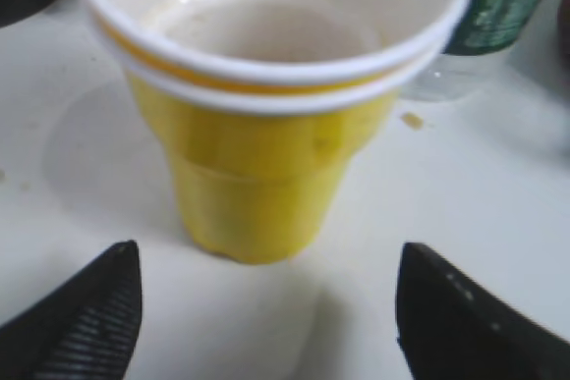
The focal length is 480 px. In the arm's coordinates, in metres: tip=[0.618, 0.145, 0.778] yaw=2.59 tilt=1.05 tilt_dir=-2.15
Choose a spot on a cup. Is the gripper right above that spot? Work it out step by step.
Cup: at (258, 193)
Going straight down, the gripper lands at: (263, 313)
Error right in the image ≈ -0.004 m
Error up in the image ≈ 0.010 m
Image right, in the arm's axes = (cos(yaw), sin(yaw)) = (cos(2.59), sin(2.59)) = (-0.852, 0.524)
Image up, in the arm's axes = (-sin(yaw), cos(yaw)) = (-0.524, -0.852)
Move = error right × image right + error up × image up = -0.004 × (-0.852, 0.524) + 0.010 × (-0.524, -0.852) = (-0.002, -0.011) m
Goal = tip + move = (0.618, 0.145) + (-0.002, -0.011) = (0.616, 0.134) m
Length of the move = √((-0.002)² + (-0.011)²) = 0.011 m
Lined up (within 0.02 m)? 0.011 < 0.02, so yes
